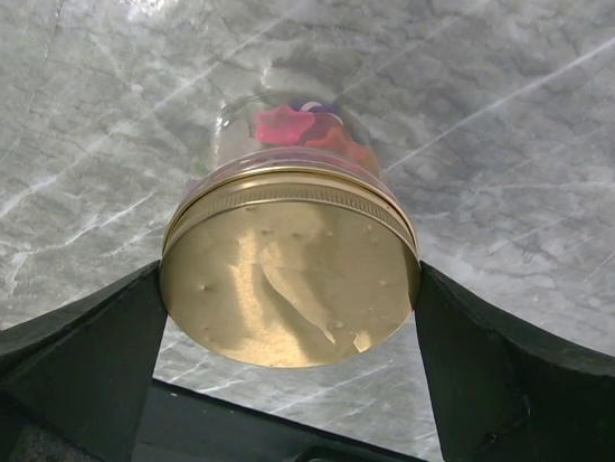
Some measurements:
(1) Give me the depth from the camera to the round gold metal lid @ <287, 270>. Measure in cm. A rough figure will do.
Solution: Approximately 13 centimetres.
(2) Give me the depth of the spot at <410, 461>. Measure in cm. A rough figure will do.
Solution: Approximately 37 centimetres.
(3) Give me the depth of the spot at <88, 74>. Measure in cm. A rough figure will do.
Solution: Approximately 16 centimetres.
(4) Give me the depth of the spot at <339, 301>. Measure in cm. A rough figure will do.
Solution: Approximately 14 centimetres.
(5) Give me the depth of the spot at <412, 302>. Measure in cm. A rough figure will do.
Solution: Approximately 14 centimetres.
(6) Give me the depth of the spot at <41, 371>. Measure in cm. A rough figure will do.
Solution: Approximately 8 centimetres.
